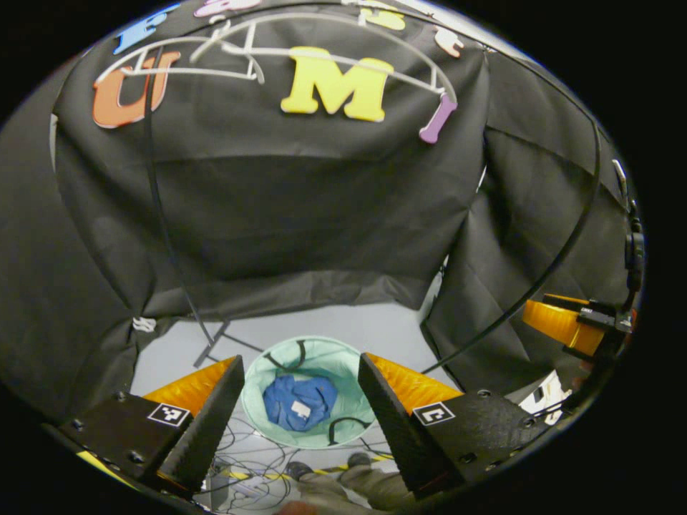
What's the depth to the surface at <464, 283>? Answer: About 119.9 cm
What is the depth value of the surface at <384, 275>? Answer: About 132.2 cm
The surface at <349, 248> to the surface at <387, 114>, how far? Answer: About 67.7 cm
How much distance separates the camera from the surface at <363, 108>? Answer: About 56.2 cm
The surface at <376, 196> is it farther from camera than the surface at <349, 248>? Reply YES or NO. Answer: NO
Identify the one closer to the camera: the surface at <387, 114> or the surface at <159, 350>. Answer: The surface at <387, 114>
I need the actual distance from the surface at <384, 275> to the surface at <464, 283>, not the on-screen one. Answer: About 48.6 cm
